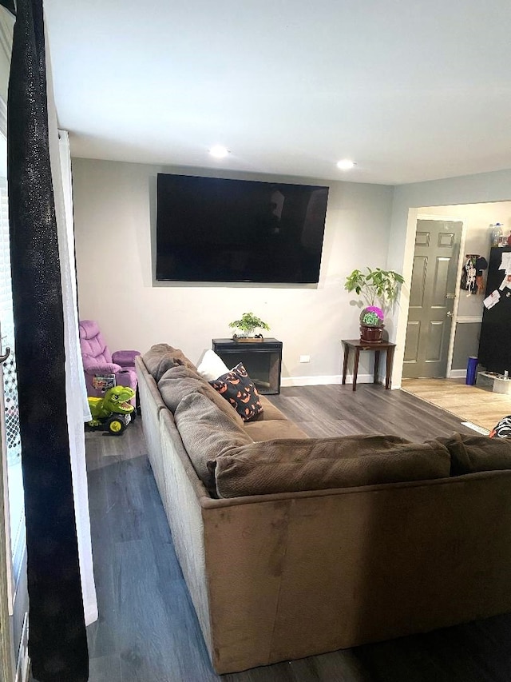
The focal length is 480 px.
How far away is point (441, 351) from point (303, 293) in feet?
7.25

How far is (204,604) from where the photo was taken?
1.76m

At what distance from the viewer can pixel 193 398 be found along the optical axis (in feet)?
8.05

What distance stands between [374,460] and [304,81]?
1.74m

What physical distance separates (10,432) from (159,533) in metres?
1.01

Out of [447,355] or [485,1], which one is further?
[447,355]

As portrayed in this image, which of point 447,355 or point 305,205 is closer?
point 305,205

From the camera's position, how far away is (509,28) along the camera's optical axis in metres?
1.66

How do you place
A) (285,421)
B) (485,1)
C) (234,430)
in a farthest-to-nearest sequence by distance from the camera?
(285,421)
(234,430)
(485,1)

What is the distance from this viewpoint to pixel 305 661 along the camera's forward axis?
1896 mm

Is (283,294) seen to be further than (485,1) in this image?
Yes

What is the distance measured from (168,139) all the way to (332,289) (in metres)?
2.81

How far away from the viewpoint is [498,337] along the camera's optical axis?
20.1ft

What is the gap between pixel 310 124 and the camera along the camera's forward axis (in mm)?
3049

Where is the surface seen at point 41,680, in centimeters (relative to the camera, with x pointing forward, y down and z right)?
(153, 108, -68)

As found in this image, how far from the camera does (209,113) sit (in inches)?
114

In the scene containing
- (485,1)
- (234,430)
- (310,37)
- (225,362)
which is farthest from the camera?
(225,362)

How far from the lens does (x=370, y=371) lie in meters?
6.19

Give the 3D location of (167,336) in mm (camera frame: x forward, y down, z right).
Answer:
(5348, -53, -979)

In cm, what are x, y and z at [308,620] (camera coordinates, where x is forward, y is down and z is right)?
(185, 107, 20)

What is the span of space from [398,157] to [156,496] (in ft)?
10.5

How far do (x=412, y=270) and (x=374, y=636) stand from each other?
4671 millimetres

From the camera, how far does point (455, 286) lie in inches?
249
